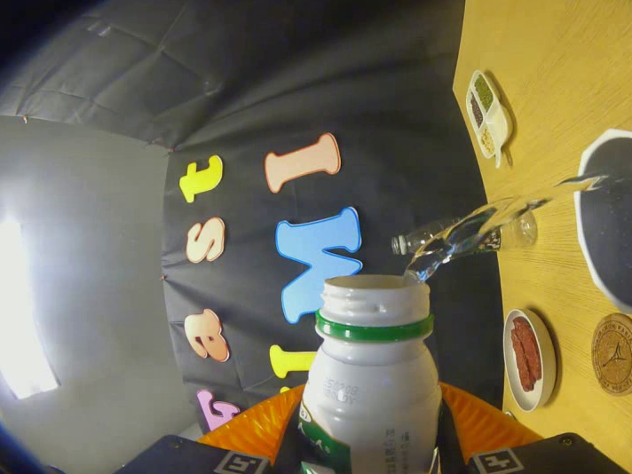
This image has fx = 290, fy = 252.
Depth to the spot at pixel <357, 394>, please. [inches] 3.2 inches
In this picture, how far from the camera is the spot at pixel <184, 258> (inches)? 47.3 inches
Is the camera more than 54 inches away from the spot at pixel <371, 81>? no
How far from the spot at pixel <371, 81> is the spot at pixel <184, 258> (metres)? 1.110 metres
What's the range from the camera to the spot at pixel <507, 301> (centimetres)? 49.6 centimetres
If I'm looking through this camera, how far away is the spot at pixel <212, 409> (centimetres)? 99.5 centimetres
